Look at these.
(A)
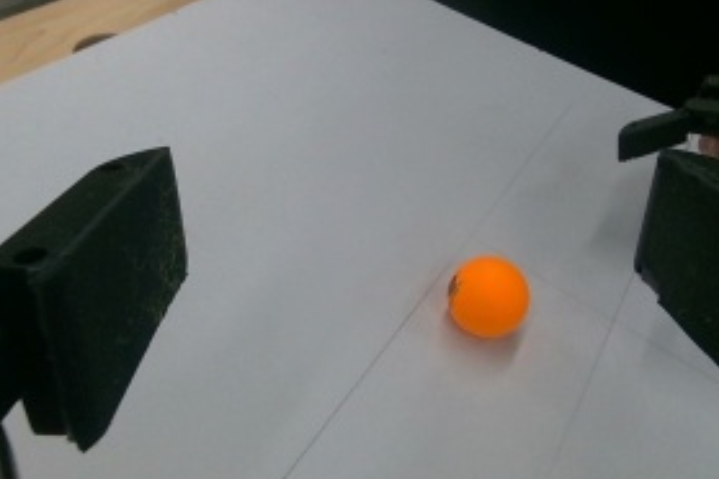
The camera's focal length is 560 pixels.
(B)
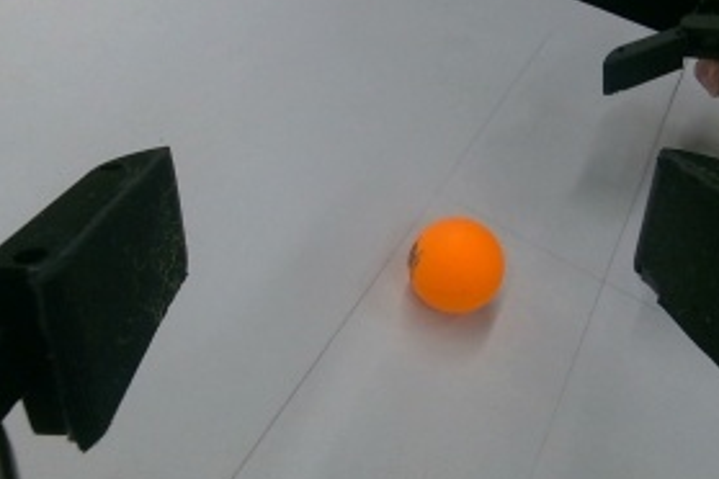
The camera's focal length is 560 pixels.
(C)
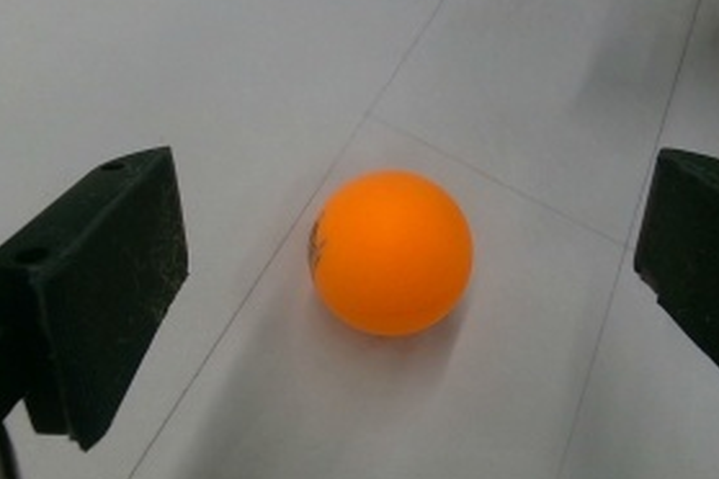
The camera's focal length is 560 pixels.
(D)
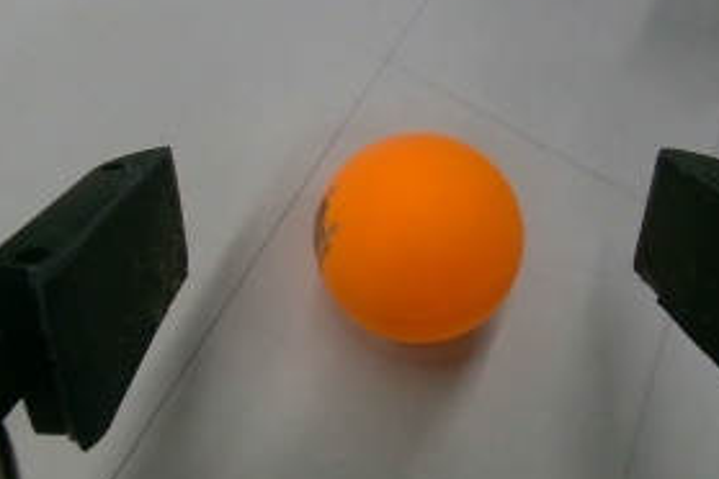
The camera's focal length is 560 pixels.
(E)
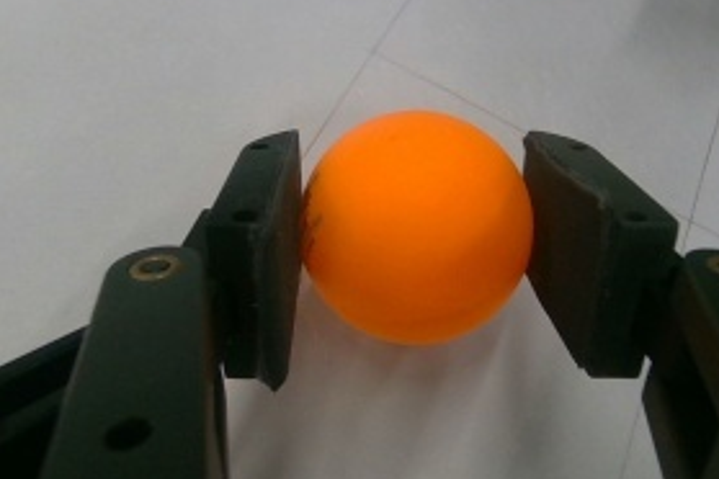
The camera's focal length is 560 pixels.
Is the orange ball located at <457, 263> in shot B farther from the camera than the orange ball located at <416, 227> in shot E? Yep
